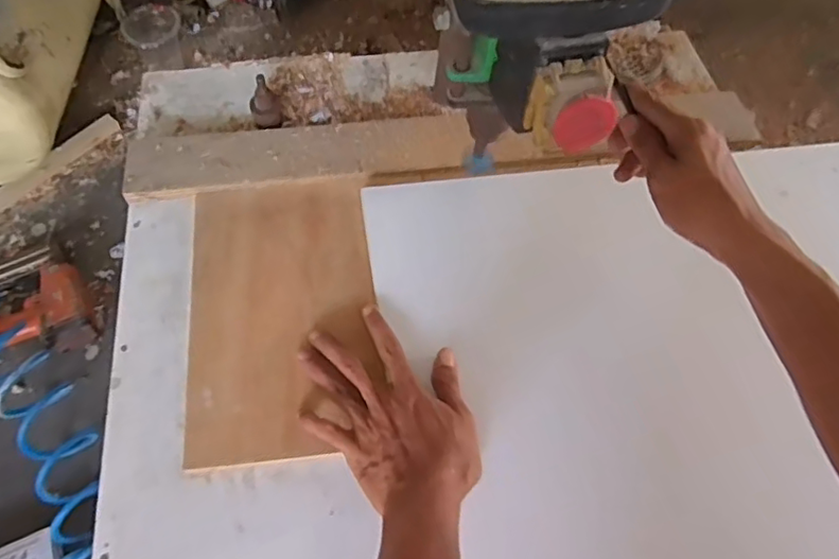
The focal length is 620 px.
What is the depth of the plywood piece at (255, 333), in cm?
59.4
